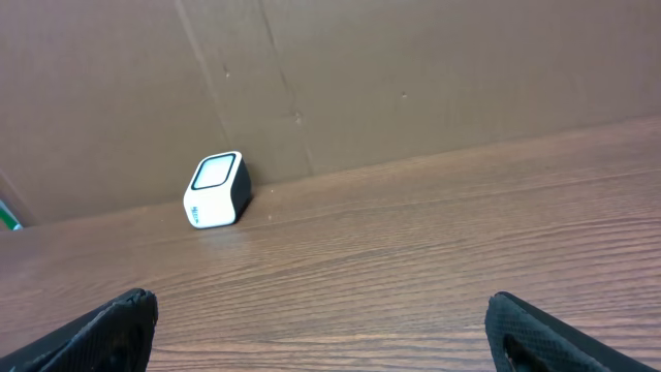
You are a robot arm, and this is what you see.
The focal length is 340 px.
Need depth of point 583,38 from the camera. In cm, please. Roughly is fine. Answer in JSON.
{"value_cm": 50}
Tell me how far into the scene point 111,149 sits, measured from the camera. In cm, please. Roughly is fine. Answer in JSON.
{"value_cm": 73}
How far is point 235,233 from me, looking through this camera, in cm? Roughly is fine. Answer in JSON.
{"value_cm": 54}
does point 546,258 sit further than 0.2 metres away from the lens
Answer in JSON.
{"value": true}
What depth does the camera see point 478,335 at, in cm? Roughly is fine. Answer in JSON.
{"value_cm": 28}
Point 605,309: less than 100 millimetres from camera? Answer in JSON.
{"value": false}
